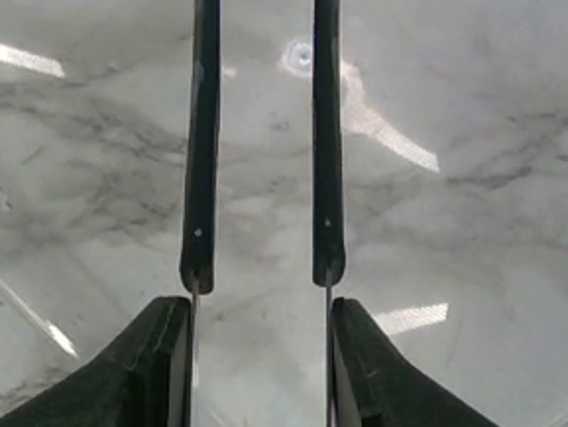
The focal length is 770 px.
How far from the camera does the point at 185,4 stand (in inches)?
9.79

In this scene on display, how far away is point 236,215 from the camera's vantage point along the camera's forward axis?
0.265 m

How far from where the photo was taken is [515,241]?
27.7cm

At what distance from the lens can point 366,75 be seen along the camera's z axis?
25.9cm

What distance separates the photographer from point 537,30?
26.1cm

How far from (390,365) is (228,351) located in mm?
176

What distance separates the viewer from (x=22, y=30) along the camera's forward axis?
245 millimetres

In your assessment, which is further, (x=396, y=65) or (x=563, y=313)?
(x=563, y=313)

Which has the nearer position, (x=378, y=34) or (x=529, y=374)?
(x=378, y=34)

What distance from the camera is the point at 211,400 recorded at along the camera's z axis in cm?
27.8

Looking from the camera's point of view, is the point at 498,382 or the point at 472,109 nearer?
the point at 472,109

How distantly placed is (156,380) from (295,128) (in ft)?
0.533

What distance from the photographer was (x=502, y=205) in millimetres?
273

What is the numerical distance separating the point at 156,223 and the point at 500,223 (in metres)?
0.121

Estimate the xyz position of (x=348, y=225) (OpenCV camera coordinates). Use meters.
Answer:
(0.023, 0.004, 0.269)

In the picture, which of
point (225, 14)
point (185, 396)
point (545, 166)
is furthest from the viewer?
point (545, 166)

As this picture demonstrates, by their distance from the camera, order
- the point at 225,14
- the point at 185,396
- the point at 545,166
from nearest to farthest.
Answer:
the point at 185,396
the point at 225,14
the point at 545,166

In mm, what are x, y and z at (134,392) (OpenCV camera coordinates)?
(-19, 23, 98)

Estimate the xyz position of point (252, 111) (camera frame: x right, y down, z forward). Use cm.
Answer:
(-1.0, -3.4, 25.8)

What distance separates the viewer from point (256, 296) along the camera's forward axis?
27.2 cm

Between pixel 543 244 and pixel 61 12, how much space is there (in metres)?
0.184

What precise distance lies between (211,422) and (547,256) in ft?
0.447

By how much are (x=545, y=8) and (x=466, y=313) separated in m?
0.110
